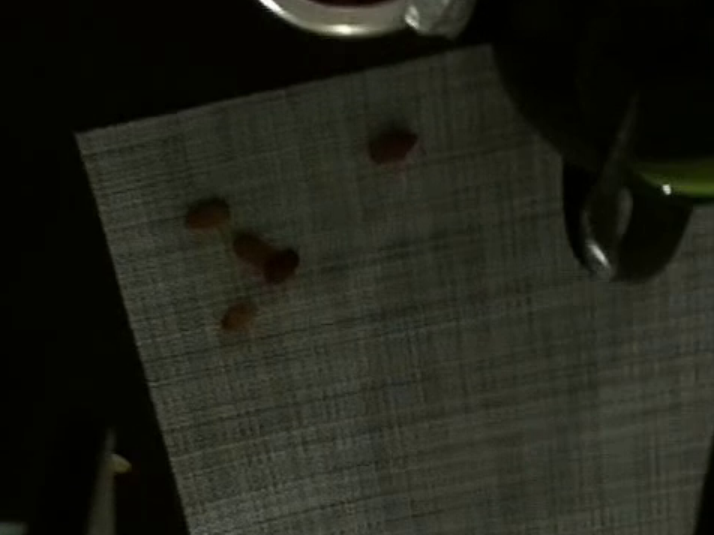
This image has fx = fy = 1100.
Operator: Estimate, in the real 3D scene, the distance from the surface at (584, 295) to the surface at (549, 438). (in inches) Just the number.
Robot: 2.8
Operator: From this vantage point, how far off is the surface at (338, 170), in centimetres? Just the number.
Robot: 43.3
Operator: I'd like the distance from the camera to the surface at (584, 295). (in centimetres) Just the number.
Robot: 47.2
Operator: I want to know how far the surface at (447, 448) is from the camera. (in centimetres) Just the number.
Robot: 49.8
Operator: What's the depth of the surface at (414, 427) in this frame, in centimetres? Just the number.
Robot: 49.1
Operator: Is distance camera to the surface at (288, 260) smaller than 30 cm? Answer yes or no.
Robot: no
